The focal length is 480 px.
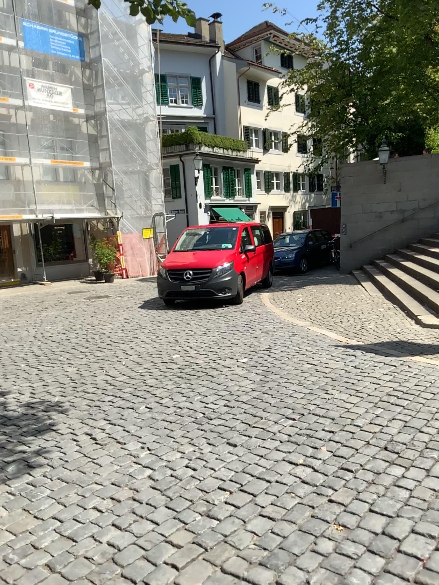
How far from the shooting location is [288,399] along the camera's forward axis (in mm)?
4262

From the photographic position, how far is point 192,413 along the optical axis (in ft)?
13.4

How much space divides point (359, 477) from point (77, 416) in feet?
7.77

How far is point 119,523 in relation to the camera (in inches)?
102

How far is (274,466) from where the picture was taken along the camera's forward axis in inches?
124

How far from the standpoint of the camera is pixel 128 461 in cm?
331

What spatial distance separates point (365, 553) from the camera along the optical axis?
2221 mm

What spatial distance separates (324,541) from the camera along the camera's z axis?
2326mm

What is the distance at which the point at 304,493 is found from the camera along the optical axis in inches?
110

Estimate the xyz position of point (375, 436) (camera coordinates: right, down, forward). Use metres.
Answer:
(1.13, 1.06, 3.51)

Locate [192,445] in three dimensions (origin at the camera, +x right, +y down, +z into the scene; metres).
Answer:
(-0.21, 1.13, 3.50)

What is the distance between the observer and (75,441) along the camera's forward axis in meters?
3.68

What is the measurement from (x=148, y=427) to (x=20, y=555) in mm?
1574

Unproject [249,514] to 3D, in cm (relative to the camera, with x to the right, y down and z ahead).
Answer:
(16, 121, 260)

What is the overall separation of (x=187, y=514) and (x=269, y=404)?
1.69 metres
